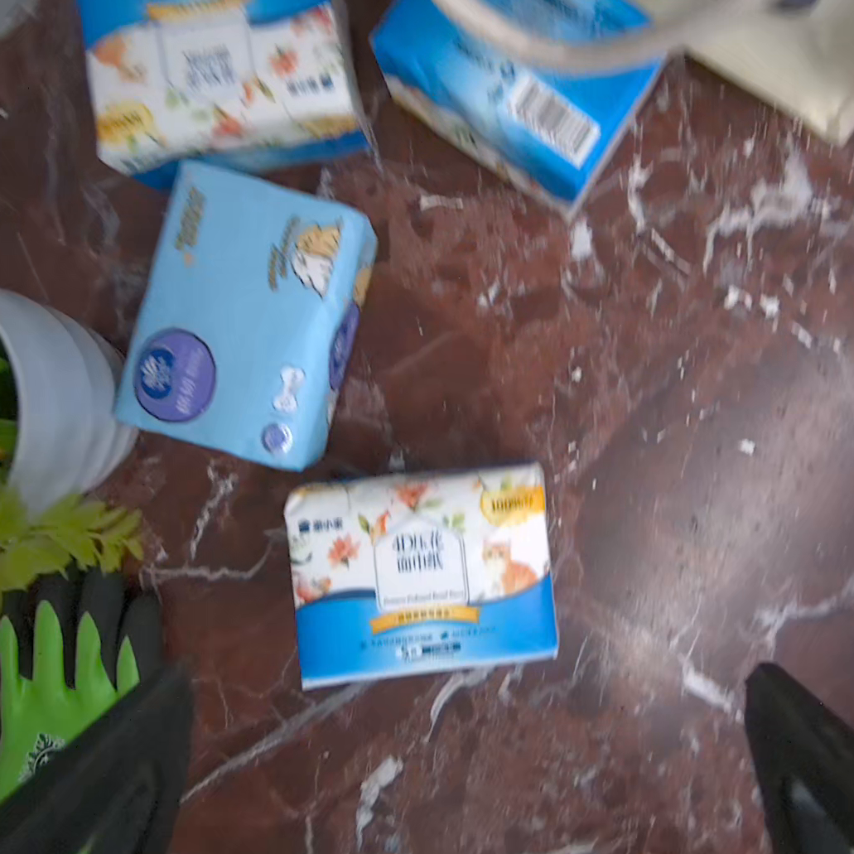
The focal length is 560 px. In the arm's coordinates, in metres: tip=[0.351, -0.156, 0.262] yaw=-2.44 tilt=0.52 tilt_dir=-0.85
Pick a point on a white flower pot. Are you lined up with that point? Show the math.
White flower pot: at (54, 384)
Spot straight below the gripper: (482, 508)
Offset right in the picture ~ -0.194 m
Offset up in the picture ~ 0.058 m
Picture right, in the arm's axes = (cos(yaw), sin(yaw)) = (cos(-2.44), sin(-2.44)) = (-0.764, -0.645)
Picture up, in the arm's axes = (-sin(yaw), cos(yaw)) = (0.645, -0.764)
Move = offset right * picture right + offset up * picture up = -0.194 * (-0.764, -0.645) + 0.058 * (0.645, -0.764) = (0.186, 0.081) m
New position = tip + move = (0.351, -0.156) + (0.186, 0.081) = (0.537, -0.075) m
Distance to move = sqrt(0.186**2 + 0.081**2) = 0.203 m
Lined up (within 0.02 m)? 0.203 >= 0.02, so no
